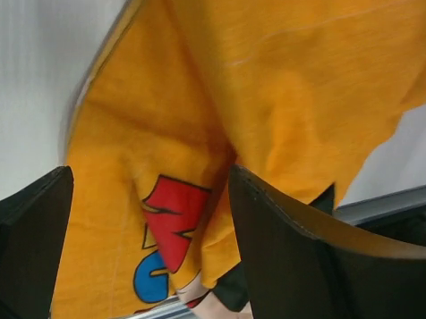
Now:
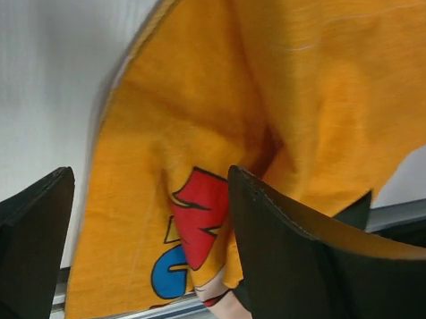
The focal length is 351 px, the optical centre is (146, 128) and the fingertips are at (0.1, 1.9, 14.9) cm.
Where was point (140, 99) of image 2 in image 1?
[103, 115]
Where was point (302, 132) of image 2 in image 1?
[245, 137]
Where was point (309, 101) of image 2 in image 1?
[249, 109]
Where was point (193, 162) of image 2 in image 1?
[159, 170]
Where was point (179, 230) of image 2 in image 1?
[154, 236]
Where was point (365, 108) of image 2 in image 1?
[312, 111]
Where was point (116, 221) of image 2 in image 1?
[93, 230]
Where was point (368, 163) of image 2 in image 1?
[323, 161]
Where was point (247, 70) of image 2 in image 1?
[201, 83]
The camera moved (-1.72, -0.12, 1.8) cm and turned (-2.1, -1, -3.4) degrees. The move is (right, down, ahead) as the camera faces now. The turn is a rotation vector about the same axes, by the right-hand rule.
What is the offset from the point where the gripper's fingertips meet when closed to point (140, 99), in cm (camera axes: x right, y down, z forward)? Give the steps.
In image 1: (103, 115)
Lens distortion: small
With the camera's turn undone = (103, 115) rotated by (2.1, 1, 3.4) degrees = (110, 100)
Disparity in x = 110 - 140 = -30 px
Pixels from centre = 110 - 146 = -36 px
Depth = (focal length × move right - pixels from centre × move ahead) / disparity = (351 × (-1.72) - (-36) × 1.8) / (-30) = (-603.72 - (-64.8)) / (-30) = -538.92 / (-30) = 18.0 cm
Right of the camera = (x - centre x) × depth / focal length = (140 - 146) × 18.0 / 351 = -0.3 cm
Down from the camera = (y - centre y) × depth / focal length = (99 - 128) × 18.0 / 351 = -1.5 cm
From the fingertips = (right, down, depth) - fingertips = (-0.3, -1.5, 18.0) - (0.1, 1.9, 14.9) = (-0.4, -3.4, 3.1) cm
If I closed now, would that point be between the fingertips? no
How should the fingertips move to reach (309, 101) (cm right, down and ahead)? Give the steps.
In image 1: (249, 109)
Lens distortion: small
With the camera's turn undone = (249, 109) rotated by (2.1, 1, 3.4) degrees = (257, 102)
Disparity in x = 257 - 309 = -52 px
Pixels from centre = 257 - 146 = 111 px
Depth = (focal length × move right - pixels from centre × move ahead) / disparity = (351 × (-1.72) - 111 × 1.8) / (-52) = (-603.72 - 199.8) / (-52) = -803.52 / (-52) = 15.5 cm
Right of the camera = (x - centre x) × depth / focal length = (309 - 146) × 15.5 / 351 = 7.2 cm
Down from the camera = (y - centre y) × depth / focal length = (101 - 128) × 15.5 / 351 = -1.2 cm
From the fingertips = (right, down, depth) - fingertips = (7.2, -1.2, 15.5) - (0.1, 1.9, 14.9) = (7.1, -3.1, 0.6) cm
If I closed now, would that point be between the fingertips? no
